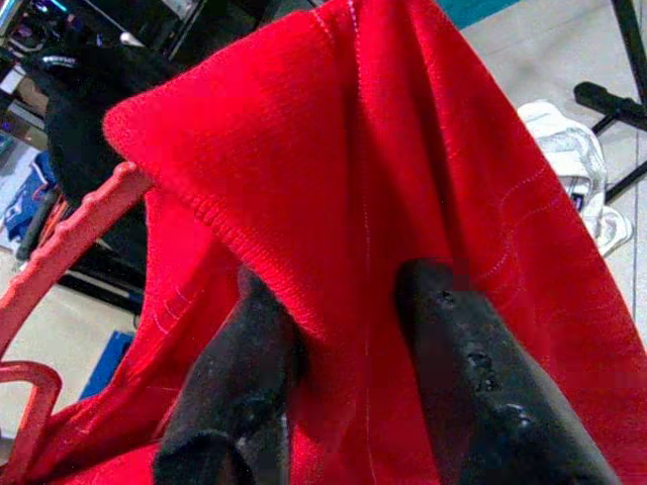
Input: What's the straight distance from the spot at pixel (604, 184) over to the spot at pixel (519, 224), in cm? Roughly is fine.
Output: 84
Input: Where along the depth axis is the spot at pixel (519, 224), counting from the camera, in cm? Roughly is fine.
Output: 11
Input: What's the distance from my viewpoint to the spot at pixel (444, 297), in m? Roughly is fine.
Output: 0.08
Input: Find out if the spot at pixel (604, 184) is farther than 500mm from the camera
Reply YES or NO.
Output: YES
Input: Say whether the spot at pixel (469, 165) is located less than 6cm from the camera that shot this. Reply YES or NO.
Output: NO
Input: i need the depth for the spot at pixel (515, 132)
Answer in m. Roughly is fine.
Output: 0.10
